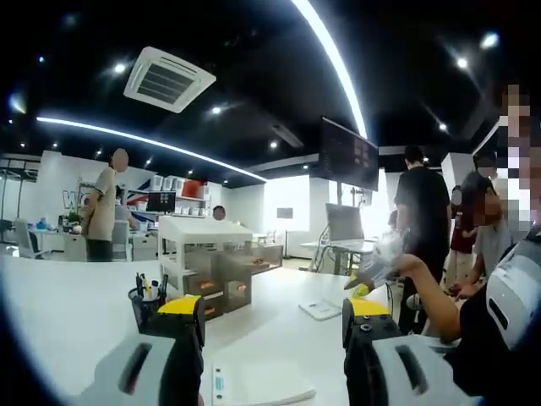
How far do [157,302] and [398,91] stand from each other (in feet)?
10.270

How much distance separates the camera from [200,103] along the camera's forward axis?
2.344 m

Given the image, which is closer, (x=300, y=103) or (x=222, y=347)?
(x=222, y=347)

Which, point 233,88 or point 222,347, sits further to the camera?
point 233,88

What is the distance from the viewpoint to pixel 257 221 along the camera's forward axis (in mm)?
5634

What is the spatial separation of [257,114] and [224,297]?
3.110 m

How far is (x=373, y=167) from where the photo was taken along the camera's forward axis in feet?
3.511

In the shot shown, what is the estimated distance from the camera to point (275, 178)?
5670 mm

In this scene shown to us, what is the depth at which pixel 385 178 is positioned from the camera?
404.5cm

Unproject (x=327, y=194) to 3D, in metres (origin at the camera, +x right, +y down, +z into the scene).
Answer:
(1.523, -0.554, 4.877)

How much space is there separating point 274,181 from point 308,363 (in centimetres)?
560.1

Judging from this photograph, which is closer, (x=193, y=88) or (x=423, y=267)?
(x=423, y=267)

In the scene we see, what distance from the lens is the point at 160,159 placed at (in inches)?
159.14

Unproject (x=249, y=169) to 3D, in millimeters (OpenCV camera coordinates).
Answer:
(-711, -1337, 5172)

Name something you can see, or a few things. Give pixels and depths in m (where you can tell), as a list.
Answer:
- white desk (59, 312)
- black pen cup (148, 304): 0.244 m

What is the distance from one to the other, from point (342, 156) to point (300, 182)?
4.436 meters

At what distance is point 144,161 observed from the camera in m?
3.803

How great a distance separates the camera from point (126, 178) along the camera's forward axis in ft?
11.370
